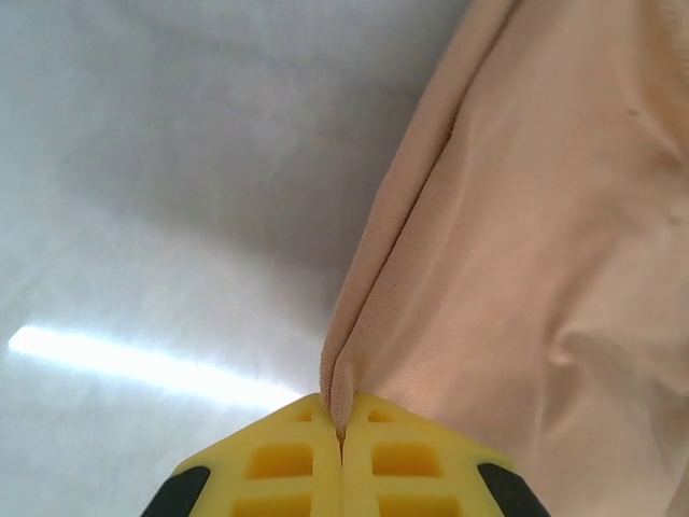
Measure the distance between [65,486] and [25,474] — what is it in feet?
0.037

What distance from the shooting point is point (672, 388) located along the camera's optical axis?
180mm

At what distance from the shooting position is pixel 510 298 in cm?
14.6

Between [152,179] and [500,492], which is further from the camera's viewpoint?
[152,179]

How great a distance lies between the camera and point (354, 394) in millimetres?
88

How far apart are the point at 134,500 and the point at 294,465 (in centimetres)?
9.6

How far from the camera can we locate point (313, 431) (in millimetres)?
74

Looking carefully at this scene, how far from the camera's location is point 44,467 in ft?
0.393

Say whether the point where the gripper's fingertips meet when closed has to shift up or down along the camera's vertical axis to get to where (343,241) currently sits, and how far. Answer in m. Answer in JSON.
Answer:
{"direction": "up", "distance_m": 0.041}

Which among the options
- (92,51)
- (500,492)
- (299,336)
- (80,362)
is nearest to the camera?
(500,492)

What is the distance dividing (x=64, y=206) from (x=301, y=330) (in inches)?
2.84

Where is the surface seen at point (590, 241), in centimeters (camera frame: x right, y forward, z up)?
(9.0, 14.9, 0.6)

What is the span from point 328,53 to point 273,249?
53 millimetres

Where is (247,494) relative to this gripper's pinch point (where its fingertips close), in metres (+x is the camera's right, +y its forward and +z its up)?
(-0.013, -0.035, 0.003)

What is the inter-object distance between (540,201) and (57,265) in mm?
142

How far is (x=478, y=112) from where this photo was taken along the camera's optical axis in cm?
11.9

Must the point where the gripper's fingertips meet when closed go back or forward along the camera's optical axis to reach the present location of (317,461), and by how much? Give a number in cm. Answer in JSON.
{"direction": "back", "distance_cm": 2.9}

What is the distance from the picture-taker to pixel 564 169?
13.8 cm

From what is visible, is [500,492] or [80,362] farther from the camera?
[80,362]

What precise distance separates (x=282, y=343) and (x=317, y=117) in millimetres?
68

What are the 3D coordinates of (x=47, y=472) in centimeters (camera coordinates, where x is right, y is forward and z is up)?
(-8.4, 12.1, -6.1)

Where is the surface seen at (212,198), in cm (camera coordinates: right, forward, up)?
(-3.2, 10.9, 1.6)

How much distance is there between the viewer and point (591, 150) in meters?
0.139

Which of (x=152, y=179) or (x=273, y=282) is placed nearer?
(x=152, y=179)

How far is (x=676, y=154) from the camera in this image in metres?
0.145

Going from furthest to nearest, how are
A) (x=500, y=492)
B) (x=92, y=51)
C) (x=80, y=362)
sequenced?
(x=80, y=362) → (x=92, y=51) → (x=500, y=492)

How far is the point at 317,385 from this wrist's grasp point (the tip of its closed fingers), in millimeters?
51
